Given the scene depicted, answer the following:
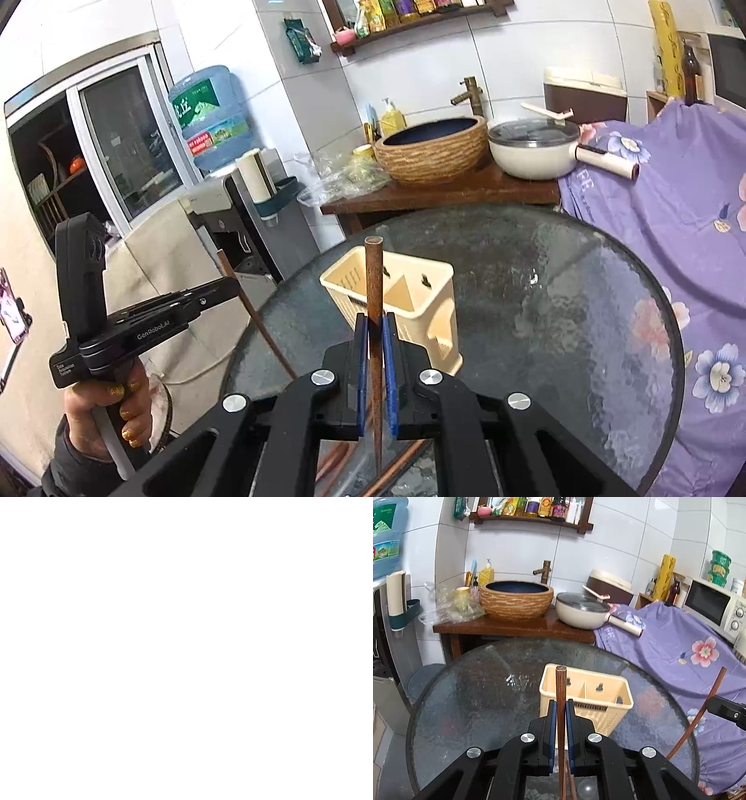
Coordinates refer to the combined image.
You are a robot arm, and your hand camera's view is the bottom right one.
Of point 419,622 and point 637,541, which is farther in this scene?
point 637,541

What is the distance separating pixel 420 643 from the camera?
753mm

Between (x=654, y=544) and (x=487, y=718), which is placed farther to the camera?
(x=654, y=544)

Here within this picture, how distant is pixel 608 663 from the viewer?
642 mm

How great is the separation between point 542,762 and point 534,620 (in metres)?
0.83

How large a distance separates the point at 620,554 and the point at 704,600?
65.4 cm

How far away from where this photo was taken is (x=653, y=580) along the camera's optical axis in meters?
1.14

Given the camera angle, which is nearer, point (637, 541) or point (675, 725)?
point (675, 725)

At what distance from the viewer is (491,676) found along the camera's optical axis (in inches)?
18.61

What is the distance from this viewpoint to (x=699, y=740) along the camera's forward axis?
48.0 centimetres

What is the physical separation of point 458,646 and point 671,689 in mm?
1031

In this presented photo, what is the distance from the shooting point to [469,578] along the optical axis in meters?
0.94

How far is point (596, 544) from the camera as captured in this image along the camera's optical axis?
1.01 metres

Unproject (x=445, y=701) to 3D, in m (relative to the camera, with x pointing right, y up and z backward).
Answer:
(-0.288, -0.128, -0.354)

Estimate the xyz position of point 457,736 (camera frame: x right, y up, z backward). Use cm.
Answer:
(-21.6, -18.0, -28.6)

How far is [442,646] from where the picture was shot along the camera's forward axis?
791mm

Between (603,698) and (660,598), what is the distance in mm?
1081

